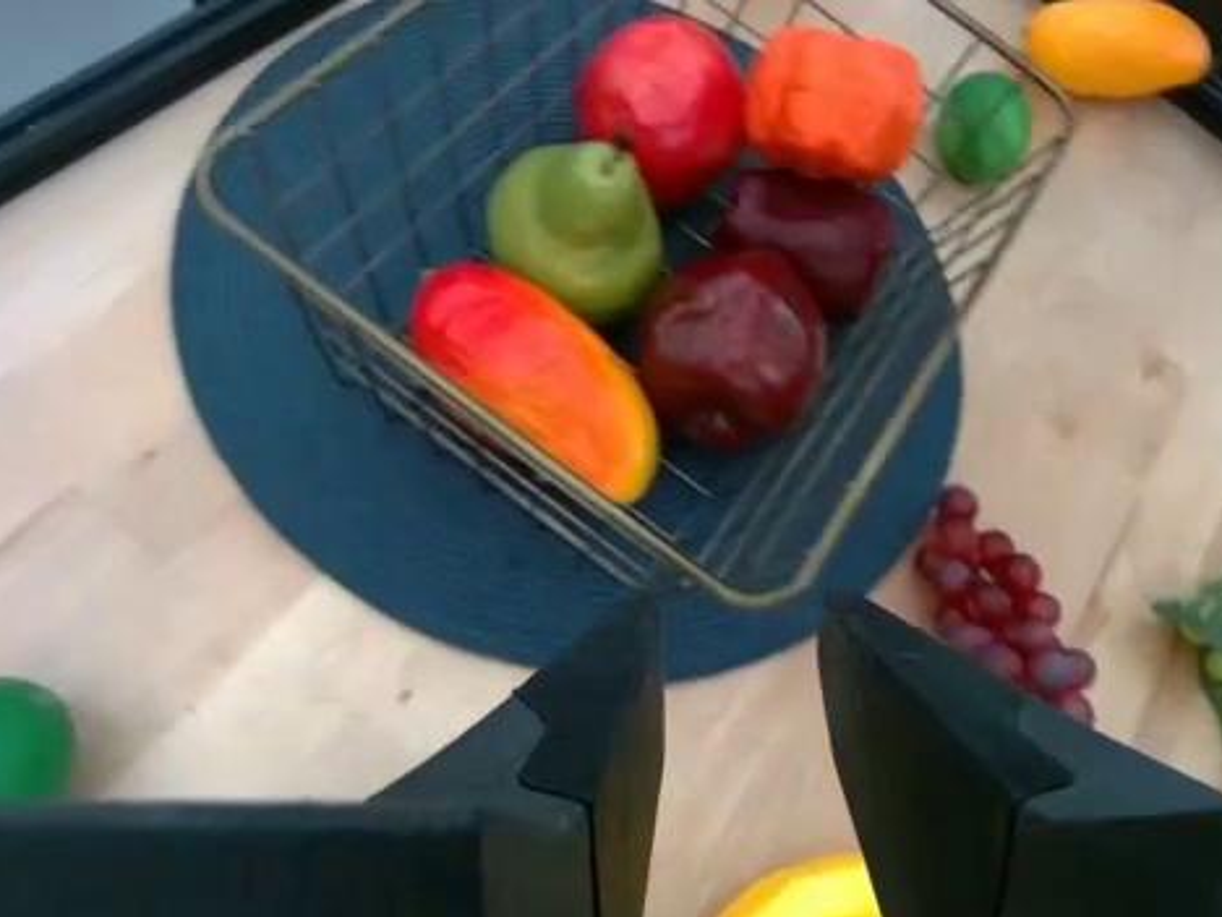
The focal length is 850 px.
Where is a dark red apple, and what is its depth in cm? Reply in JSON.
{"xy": [735, 348], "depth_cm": 33.4}
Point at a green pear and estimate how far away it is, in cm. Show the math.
Position in the image: (570, 210)
Opposite edges: (507, 170), (660, 271)
Size in the image = sqrt((660 - 507)^2 + (271 - 170)^2) = 183 px
Physical size ≈ 7.7 cm
Distance from the camera = focal length * physical size / size in the image = 850 * 7.7 / 183 = 35.8 cm
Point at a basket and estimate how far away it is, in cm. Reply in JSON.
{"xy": [374, 152], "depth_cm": 39.9}
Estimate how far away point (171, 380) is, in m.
0.34
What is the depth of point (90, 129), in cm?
36.3
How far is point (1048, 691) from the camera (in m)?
0.34
